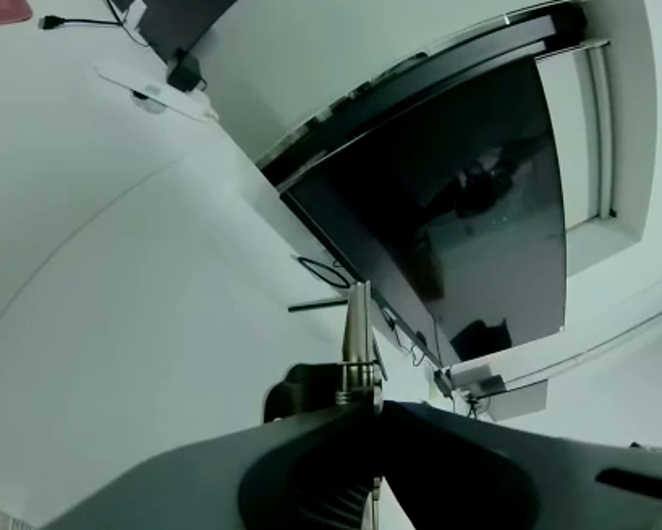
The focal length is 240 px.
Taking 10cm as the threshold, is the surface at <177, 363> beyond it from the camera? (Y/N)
Y
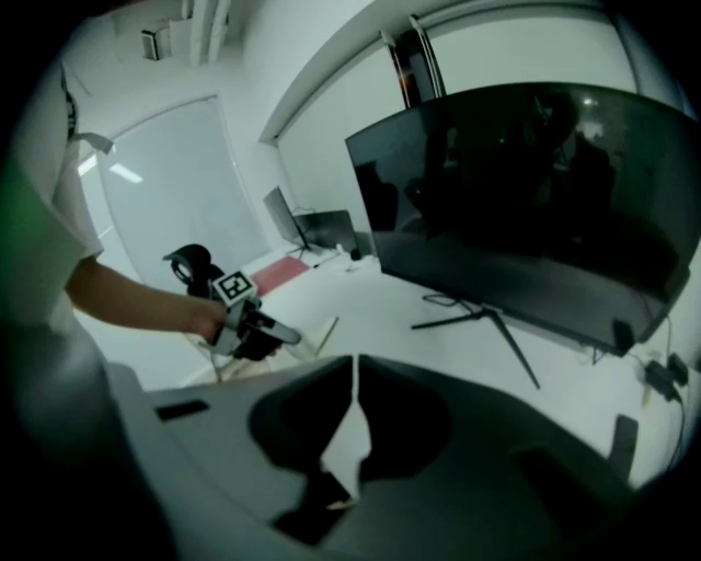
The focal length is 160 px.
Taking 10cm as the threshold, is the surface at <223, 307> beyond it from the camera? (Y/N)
Y
